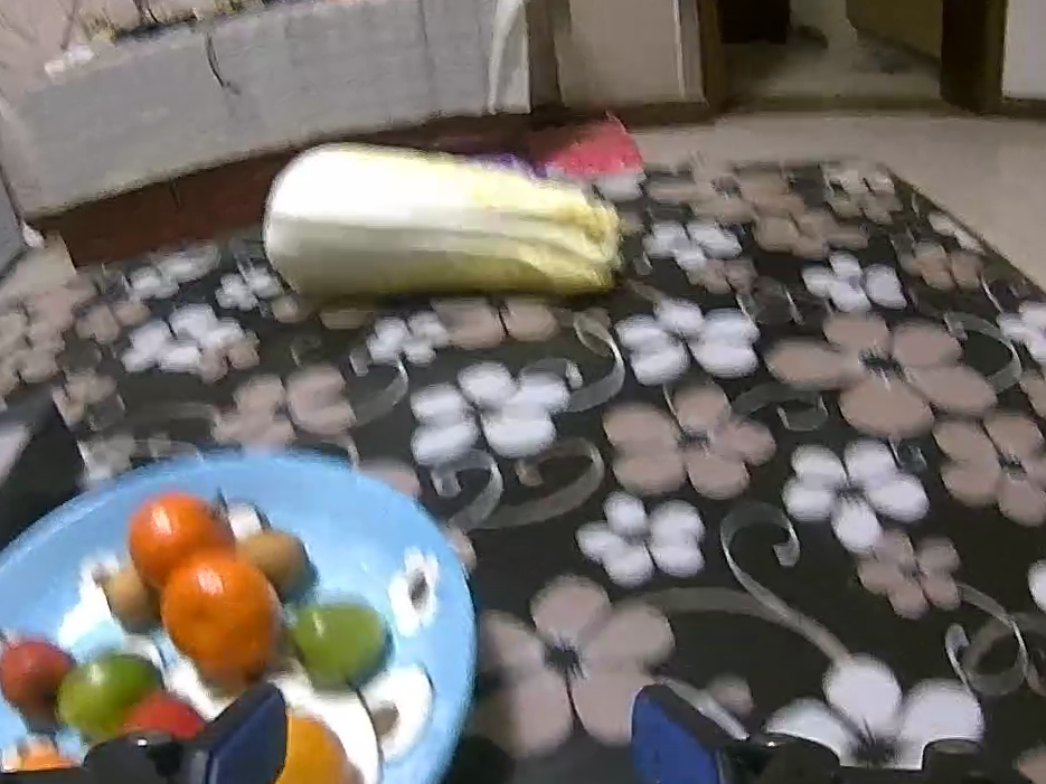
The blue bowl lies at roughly 297 mm from the camera.
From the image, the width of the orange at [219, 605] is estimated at 43 mm.
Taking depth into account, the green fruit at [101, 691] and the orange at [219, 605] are 49 mm apart.
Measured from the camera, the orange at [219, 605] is 257 mm away.
